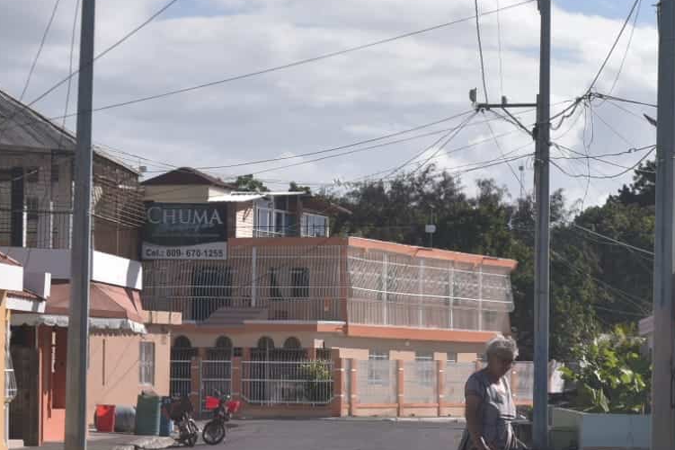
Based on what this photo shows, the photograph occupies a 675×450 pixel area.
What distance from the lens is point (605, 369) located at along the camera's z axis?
39721 millimetres

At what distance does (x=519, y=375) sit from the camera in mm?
72562

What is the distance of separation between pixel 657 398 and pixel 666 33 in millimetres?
4863

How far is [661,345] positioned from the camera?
19925 millimetres

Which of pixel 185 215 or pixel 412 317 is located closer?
pixel 185 215

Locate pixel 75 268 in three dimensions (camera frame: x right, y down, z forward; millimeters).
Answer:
(-4481, 748, 26495)

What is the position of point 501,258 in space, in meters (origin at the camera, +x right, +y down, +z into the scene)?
(8.16, 1.65, 75.41)

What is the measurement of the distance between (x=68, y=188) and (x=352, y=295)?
21.0 m

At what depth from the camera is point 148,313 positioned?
158 ft

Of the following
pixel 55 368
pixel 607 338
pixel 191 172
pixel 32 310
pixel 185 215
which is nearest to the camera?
pixel 32 310

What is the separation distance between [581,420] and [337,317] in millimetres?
26842

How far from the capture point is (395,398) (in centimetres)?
6464

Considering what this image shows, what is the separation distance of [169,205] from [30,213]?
14.1 m

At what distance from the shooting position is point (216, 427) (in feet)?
119

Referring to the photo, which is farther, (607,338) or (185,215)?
(185,215)

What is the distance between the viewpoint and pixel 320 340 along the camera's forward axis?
61.1 metres

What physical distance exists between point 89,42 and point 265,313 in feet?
122

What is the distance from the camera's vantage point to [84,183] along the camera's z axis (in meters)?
26.8

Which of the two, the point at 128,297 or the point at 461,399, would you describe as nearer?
the point at 128,297

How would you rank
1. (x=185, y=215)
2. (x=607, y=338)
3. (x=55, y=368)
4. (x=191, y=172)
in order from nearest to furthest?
(x=55, y=368) → (x=607, y=338) → (x=185, y=215) → (x=191, y=172)

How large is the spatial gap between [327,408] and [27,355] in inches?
1158

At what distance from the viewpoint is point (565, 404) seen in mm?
48608

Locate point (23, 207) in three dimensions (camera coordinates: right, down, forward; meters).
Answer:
(-8.52, -0.47, 42.18)
